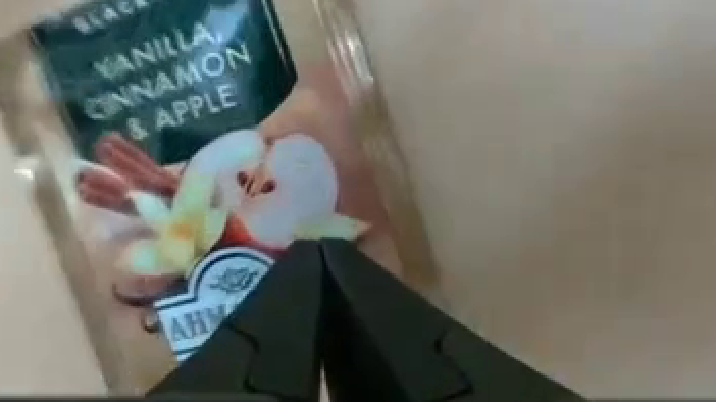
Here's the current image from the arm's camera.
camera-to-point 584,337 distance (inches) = 4.7
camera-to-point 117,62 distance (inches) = 4.6
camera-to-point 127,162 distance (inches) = 4.8
